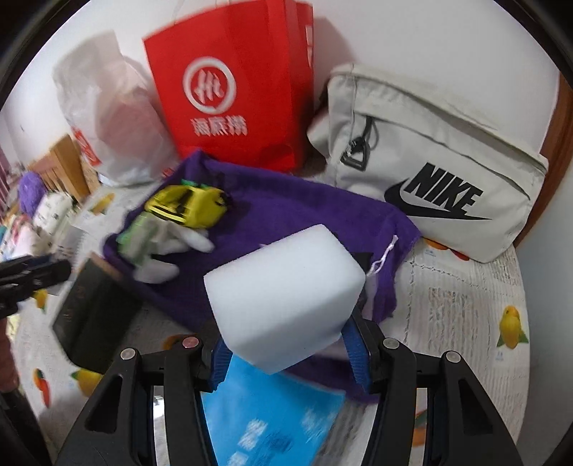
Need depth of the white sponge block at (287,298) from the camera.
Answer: Roughly 6.5 cm from the viewpoint.
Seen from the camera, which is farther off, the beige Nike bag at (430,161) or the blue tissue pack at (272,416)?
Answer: The beige Nike bag is the farther one.
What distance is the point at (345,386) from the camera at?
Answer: About 13.4 cm from the camera.
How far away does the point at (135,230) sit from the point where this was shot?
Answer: I'd say 18.6 cm.
